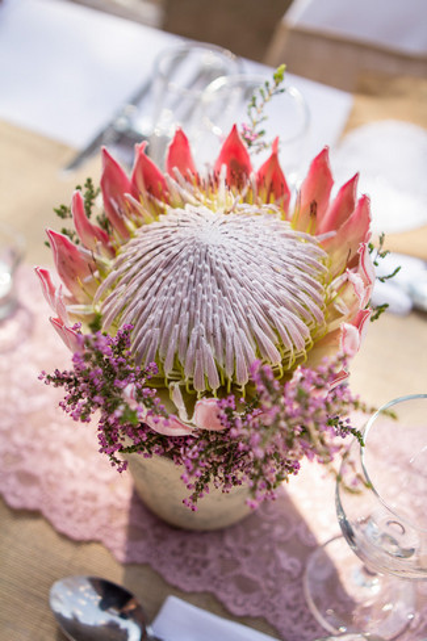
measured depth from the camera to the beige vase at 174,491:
0.526 m
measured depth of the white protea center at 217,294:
0.477 m
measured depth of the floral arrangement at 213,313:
0.476 m
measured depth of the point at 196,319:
0.476 m
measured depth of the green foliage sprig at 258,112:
0.531 m
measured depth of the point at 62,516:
0.582 m
